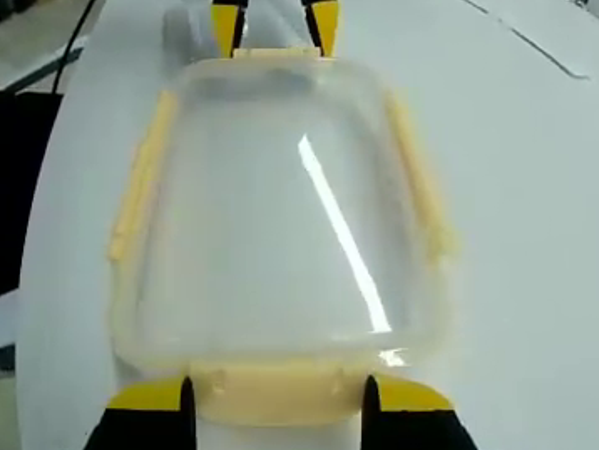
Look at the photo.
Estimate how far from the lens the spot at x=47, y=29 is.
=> From the look of it, the spot at x=47, y=29 is 101.0 in from the camera.
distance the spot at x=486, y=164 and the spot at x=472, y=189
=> The straight-line distance between the spot at x=486, y=164 and the spot at x=472, y=189 is 1.2 in.
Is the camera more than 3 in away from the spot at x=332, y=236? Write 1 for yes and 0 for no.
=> 1
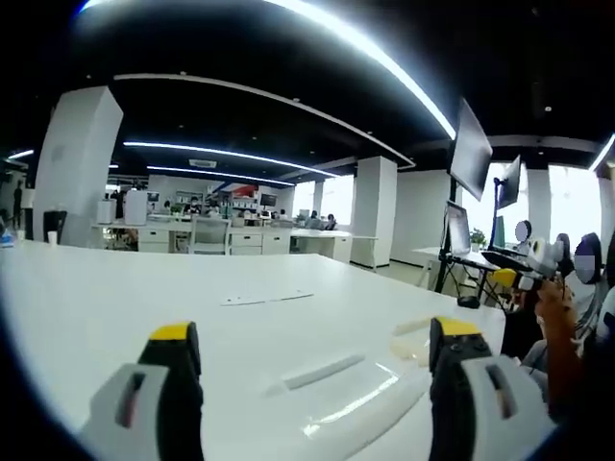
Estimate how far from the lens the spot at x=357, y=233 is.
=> From the look of it, the spot at x=357, y=233 is 187.9 in from the camera.
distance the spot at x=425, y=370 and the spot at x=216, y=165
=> The straight-line distance between the spot at x=425, y=370 and the spot at x=216, y=165 is 255.2 in.
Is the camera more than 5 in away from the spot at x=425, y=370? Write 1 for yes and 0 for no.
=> 1
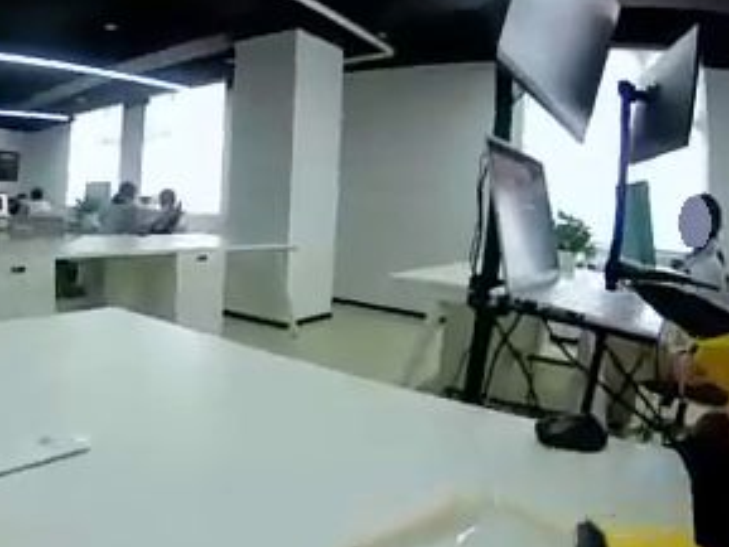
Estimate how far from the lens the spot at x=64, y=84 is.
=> From the look of it, the spot at x=64, y=84 is 205.6 in from the camera.
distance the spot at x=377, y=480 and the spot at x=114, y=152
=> The straight-line distance between the spot at x=377, y=480 and the spot at x=114, y=152 is 246.0 in.
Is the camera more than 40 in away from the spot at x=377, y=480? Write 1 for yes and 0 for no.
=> 0
